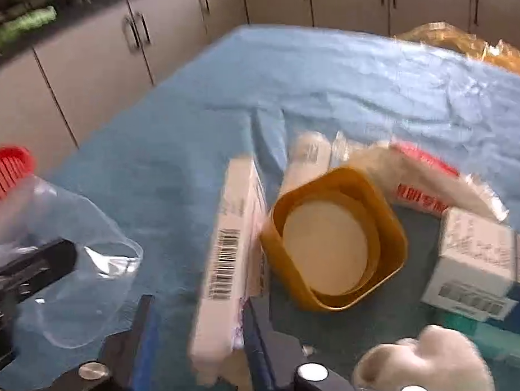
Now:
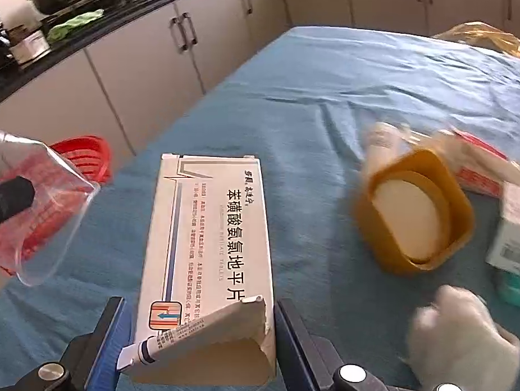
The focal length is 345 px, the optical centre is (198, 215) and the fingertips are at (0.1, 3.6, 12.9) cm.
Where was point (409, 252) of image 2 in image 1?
[322, 287]
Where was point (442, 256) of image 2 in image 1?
[362, 293]
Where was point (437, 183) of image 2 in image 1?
[364, 204]
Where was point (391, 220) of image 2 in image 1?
[298, 251]
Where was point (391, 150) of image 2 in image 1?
[316, 165]
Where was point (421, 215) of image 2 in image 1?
[343, 243]
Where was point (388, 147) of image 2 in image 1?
[314, 162]
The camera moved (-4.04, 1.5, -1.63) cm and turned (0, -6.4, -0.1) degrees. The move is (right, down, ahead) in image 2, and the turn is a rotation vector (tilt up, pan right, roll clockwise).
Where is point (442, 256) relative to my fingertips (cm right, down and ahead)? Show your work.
Match in image 1: (362, 293)
Lens distortion: large, but it has little effect on this depth
Corrected for the turn = (362, 293) rotated by (0, 6.4, 0.1) degrees = (412, 298)
Disparity in y = 298 - 256 = 42 px
Pixels from centre = 298 - 215 = 83 px
Depth = (focal length × move down - pixels from centre × move ahead) / disparity = (345 × 1.5 - 83 × (-1.63)) / 42 = (517.5 - (-135.29)) / 42 = 652.79 / 42 = 15.5 cm
Right of the camera ≈ 13.6 cm
Down from the camera ≈ 2.3 cm
From the fingertips = (right, down, depth) - fingertips = (13.6, 2.3, 15.5) - (0.1, 3.6, 12.9) = (13.5, -1.3, 2.6) cm
Between the fingers? no
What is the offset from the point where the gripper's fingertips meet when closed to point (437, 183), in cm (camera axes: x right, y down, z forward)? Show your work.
Match in image 1: (364, 204)
Lens distortion: too large to triangulate
Estimated depth ≈ 17.9 cm
Right of the camera ≈ 15.1 cm
Down from the camera ≈ -2.0 cm
From the fingertips = (right, down, depth) - fingertips = (15.1, -2.0, 17.9) - (0.1, 3.6, 12.9) = (15.0, -5.6, 5.0) cm
Between the fingers? no
